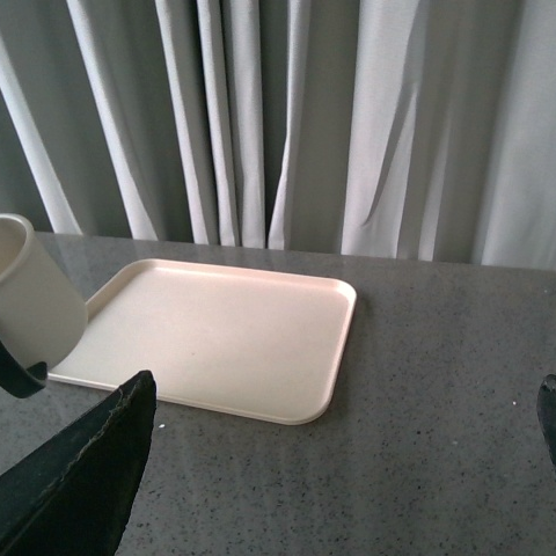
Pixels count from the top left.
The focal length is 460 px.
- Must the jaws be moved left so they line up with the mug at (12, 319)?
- Yep.
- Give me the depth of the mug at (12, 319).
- Around 28 cm.
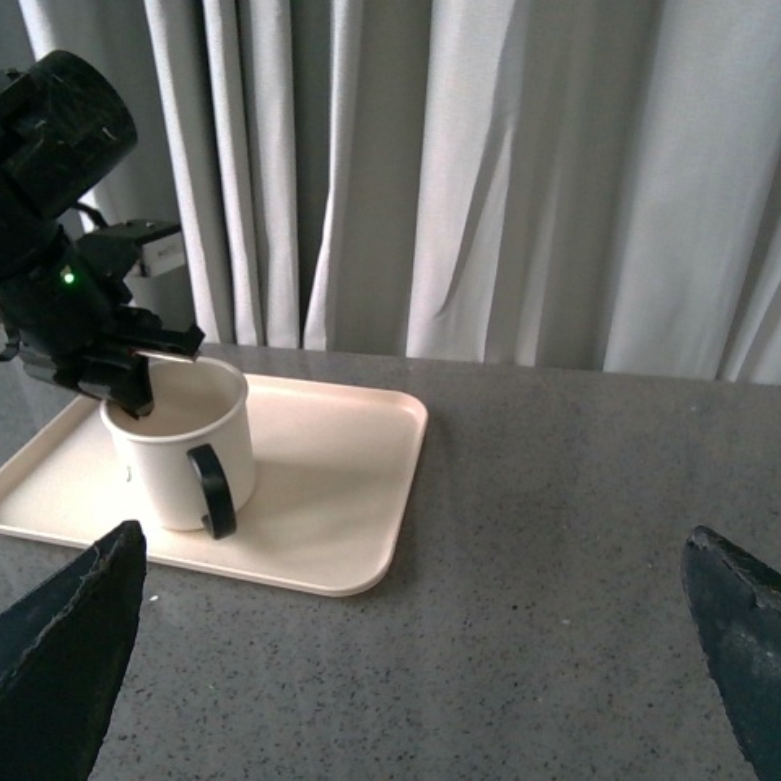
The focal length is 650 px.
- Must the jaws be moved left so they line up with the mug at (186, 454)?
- Yep.
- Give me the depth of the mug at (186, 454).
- Around 38 cm.
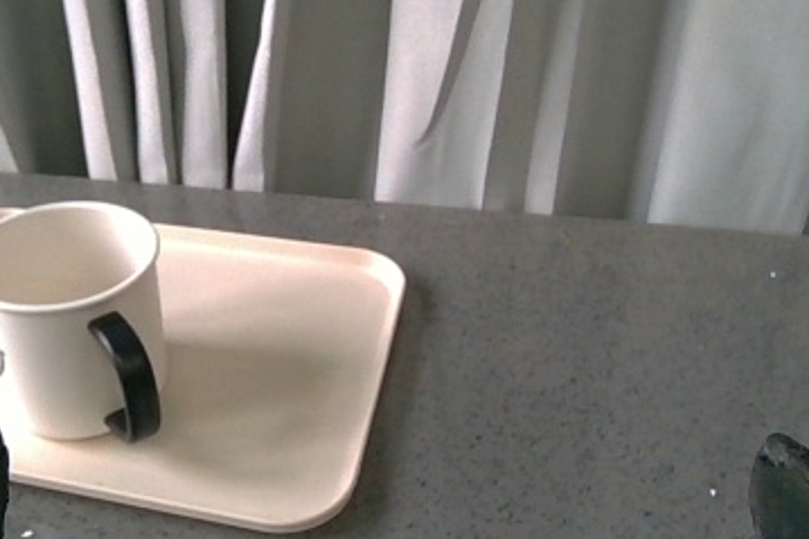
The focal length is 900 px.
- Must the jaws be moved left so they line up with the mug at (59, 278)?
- Yep.
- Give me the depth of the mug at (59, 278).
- Around 46 cm.
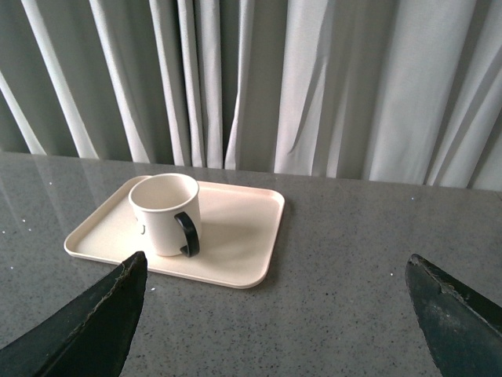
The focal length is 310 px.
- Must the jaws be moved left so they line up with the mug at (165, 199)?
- Yep.
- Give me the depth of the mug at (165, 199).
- Around 46 cm.
